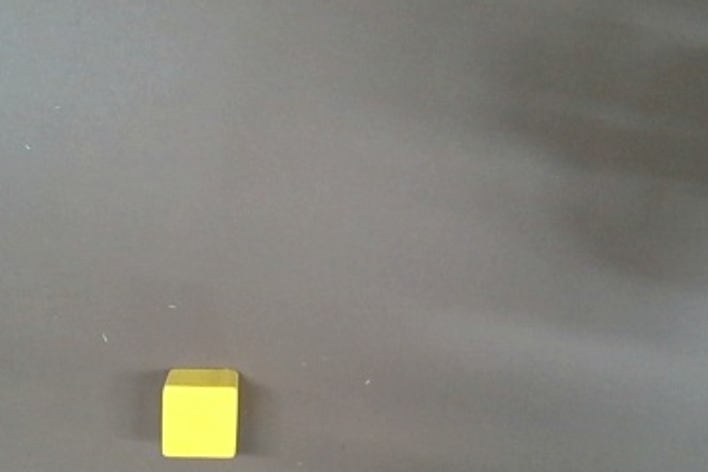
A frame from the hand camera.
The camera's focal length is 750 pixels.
The real-world width of the yellow block is close to two inches.
